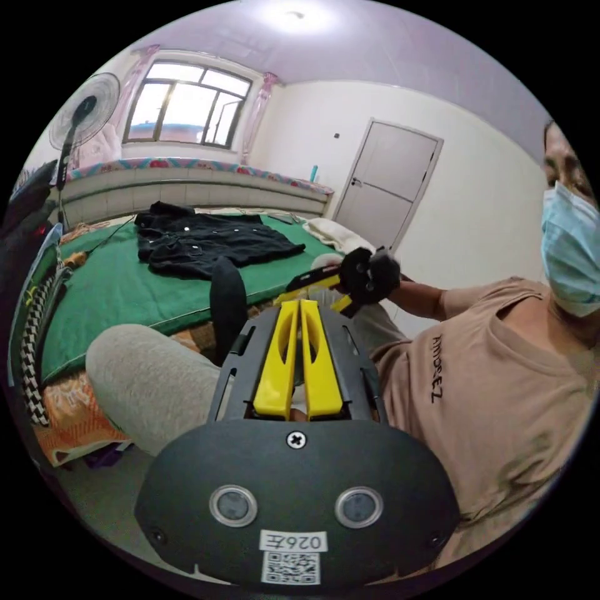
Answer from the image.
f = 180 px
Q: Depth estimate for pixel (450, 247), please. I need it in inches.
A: 67.1 in.
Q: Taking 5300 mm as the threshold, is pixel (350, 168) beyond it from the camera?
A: No.
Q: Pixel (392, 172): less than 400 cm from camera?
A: Yes.
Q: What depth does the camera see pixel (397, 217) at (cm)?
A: 202.4 cm.
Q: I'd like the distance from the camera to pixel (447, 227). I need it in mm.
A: 1644 mm.
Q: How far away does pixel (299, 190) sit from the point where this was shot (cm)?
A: 200.1 cm.
